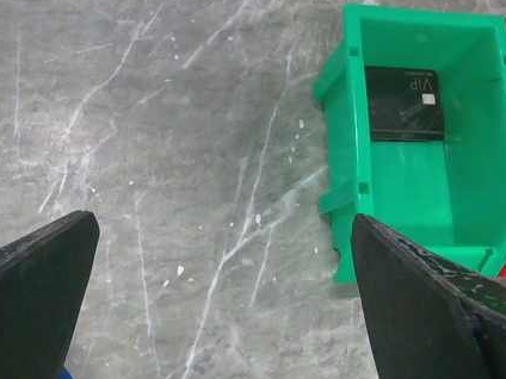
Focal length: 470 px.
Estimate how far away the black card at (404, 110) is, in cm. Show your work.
True span ≈ 6.1 cm
Edge pixels: (404, 68), (404, 141)
Span in the image = 141 - 68 = 73 px
Depth = focal length × true span / span in the image = 470 × 6.1 / 73 = 39.3 cm
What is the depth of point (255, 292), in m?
0.334
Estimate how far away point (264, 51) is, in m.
0.378
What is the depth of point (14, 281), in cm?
10.3
